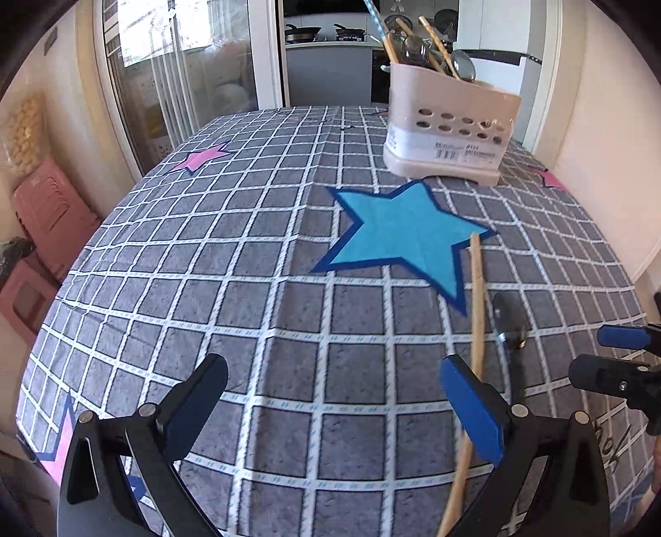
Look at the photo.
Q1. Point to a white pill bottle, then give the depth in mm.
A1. White pill bottle not visible.

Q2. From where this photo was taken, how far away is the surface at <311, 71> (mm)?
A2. 1429mm.

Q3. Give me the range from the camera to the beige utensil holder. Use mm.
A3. 222mm.

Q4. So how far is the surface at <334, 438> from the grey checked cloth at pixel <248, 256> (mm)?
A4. 146mm.

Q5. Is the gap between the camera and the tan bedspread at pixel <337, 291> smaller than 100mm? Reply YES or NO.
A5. No tan bedspread visible.

